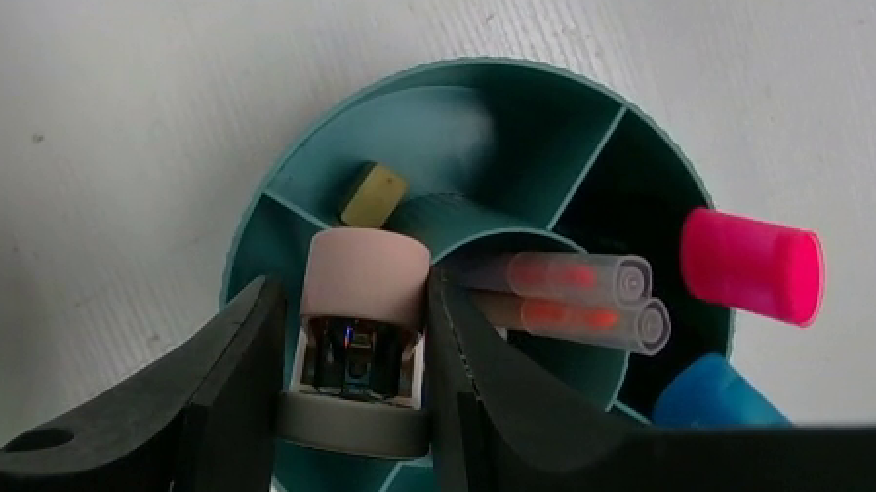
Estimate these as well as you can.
If the round teal organiser cup got shoved toward the pink cap near (754, 266), would it move to the right from the camera's view?
A: no
B: yes
B

Does a band rising from the image's bottom edge touch the tan eraser cube near (375, 192) before it touches the pinkish stapler?
A: no
B: yes
A

After mirroring the image top-to-bottom, is the pink cap near (754, 266) on the left or right side?
A: right
B: left
A

If objects in the photo were listed from top to bottom, which of the blue cap near (720, 395) or the pinkish stapler would come later?
A: the blue cap
B: the pinkish stapler
A

When painting this scene from back to front, would the tan eraser cube near (375, 192) be painted after the pinkish stapler?
A: no
B: yes
A

Relative to the blue cap near (720, 395), is steering to the left a move toward or away from it?
A: toward
B: away from
B

